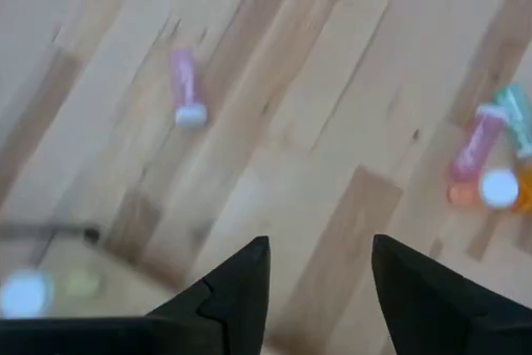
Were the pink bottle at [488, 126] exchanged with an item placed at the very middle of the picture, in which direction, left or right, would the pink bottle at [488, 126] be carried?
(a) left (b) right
(a) left

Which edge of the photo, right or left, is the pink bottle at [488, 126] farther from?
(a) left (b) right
(a) left

